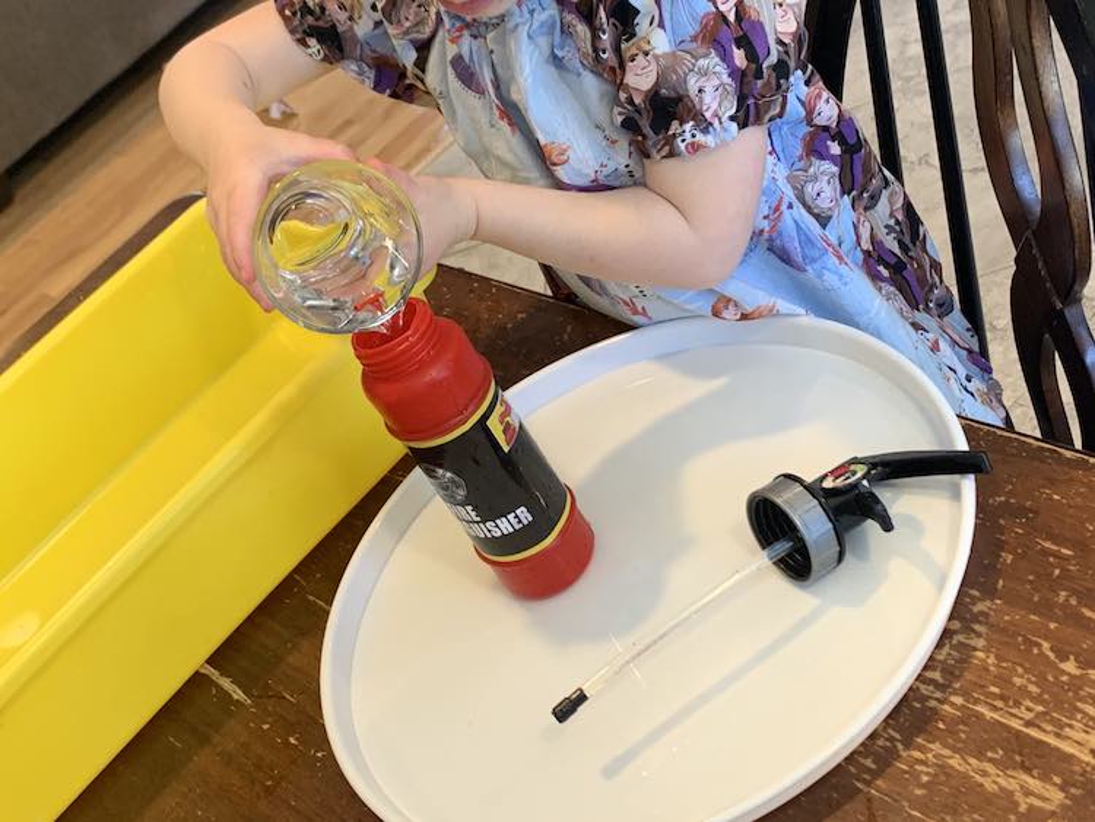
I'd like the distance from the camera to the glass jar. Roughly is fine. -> 30 inches
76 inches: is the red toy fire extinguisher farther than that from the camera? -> no
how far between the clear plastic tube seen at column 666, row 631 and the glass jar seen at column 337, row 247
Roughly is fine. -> 10 inches
